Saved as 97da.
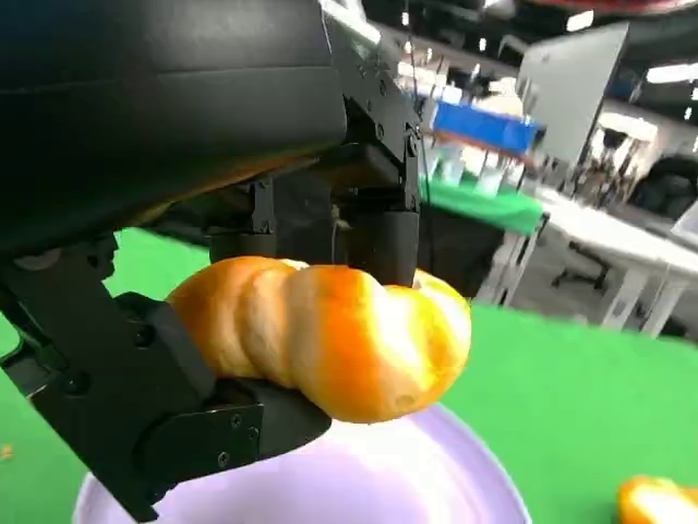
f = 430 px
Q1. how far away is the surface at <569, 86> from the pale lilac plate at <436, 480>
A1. 135.3 cm

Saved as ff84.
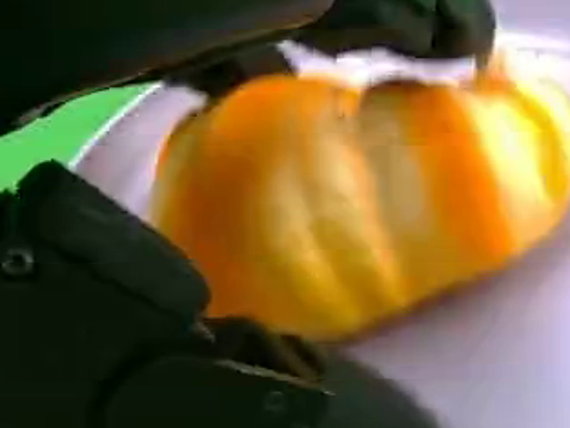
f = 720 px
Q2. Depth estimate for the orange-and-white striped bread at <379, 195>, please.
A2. 15.3 cm

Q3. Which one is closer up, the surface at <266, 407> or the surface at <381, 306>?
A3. the surface at <266, 407>

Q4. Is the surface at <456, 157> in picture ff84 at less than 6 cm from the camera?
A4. nope

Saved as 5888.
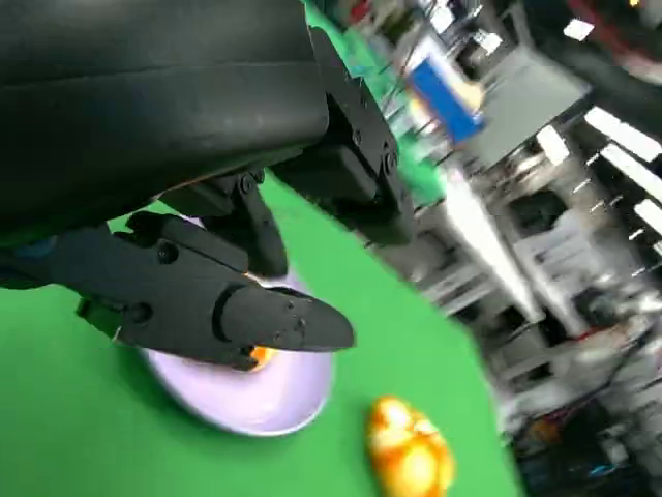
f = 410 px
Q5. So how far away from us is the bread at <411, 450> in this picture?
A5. 36.9 cm

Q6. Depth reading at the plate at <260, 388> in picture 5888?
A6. 32.1 cm

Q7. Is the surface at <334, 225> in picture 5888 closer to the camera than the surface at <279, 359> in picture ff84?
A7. nope

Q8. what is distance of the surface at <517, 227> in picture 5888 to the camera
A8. 330.1 cm

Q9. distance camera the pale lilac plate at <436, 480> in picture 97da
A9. 23.0 cm

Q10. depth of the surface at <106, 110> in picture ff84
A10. 29.4 cm

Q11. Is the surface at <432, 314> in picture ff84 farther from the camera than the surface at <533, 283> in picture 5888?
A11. nope

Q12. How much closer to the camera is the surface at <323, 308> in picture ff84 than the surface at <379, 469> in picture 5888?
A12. 20.7 cm

